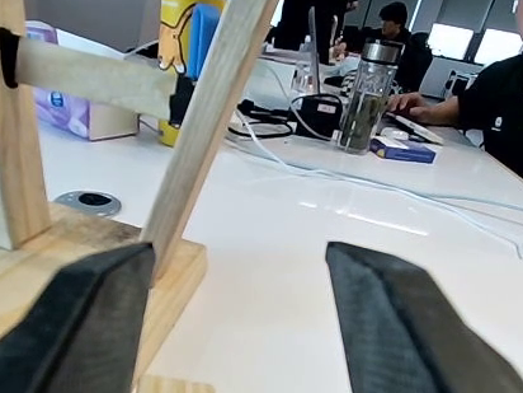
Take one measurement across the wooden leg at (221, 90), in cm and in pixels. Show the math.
Physical size ≈ 1.9 cm
Edges: (200, 82), (238, 97)
Size in the image = √((238 − 200)² + (97 − 82)²) = 41 px
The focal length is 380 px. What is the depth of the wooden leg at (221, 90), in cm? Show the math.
Distance = focal length × physical size / size in the image = 380 × 1.9 / 41 = 17.6 cm
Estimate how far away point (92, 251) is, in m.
0.245
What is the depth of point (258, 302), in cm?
26.4
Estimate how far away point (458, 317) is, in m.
0.063
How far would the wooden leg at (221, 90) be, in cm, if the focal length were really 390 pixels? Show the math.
Distance = focal length × physical size / size in the image = 390 × 1.9 / 41 = 18.1 cm
